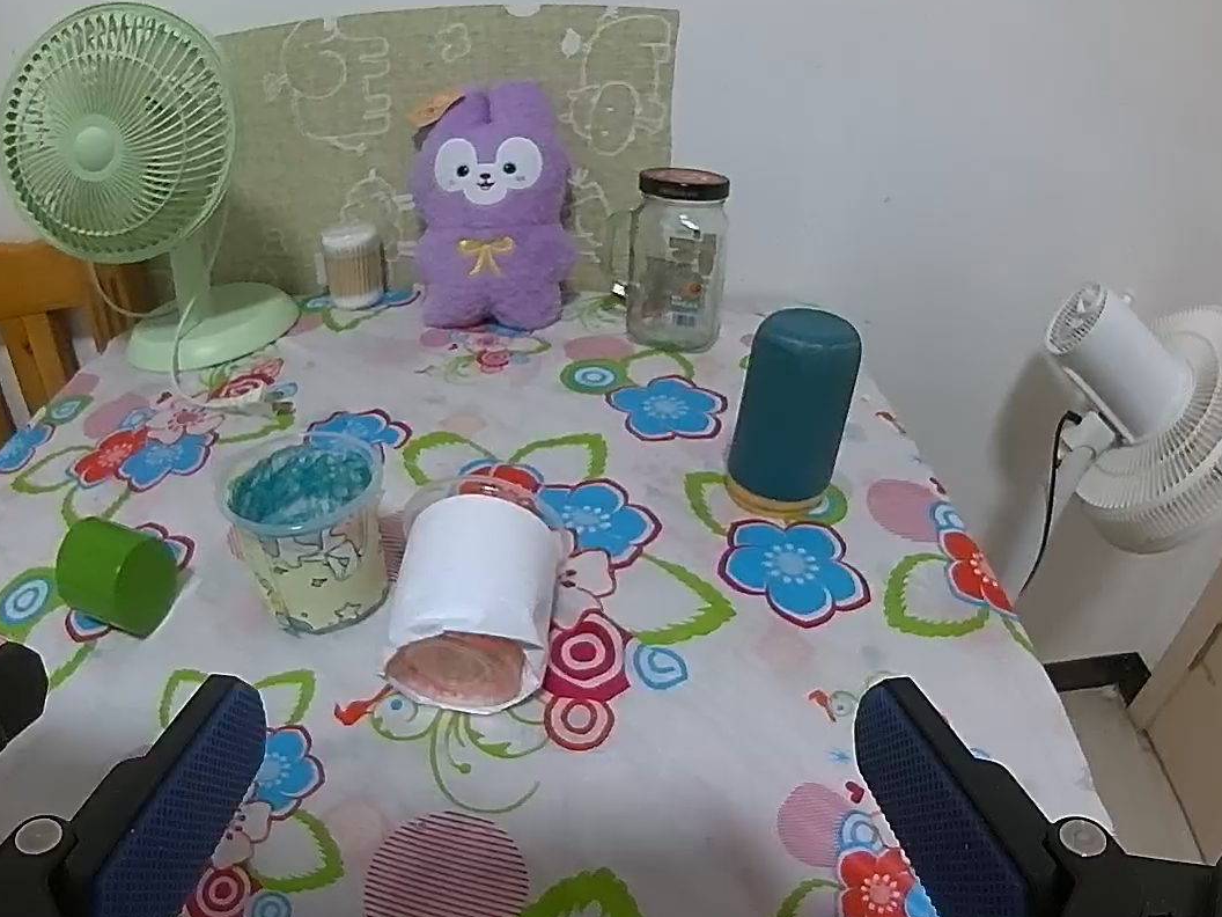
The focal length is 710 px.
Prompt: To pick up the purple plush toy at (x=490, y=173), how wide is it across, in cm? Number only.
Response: 12.1

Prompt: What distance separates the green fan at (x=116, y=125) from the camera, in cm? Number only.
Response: 40.4

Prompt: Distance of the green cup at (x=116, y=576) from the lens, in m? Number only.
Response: 0.289

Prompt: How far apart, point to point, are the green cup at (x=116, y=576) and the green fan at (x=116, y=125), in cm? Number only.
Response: 34.8

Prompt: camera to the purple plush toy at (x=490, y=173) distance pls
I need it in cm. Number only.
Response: 56.3

